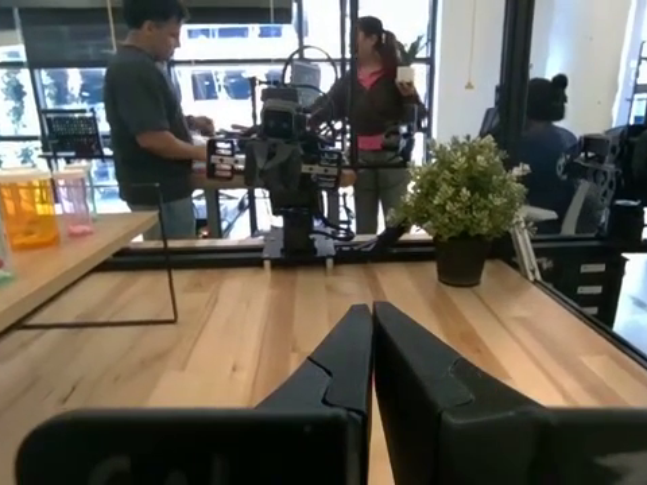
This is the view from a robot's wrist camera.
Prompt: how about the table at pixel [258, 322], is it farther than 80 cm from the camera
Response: No

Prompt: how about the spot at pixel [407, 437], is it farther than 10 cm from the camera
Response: No

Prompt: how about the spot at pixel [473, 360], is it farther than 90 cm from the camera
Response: No

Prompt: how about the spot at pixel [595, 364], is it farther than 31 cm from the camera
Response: Yes

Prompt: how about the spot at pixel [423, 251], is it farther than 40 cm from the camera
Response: Yes

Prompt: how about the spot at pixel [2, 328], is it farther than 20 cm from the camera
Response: Yes

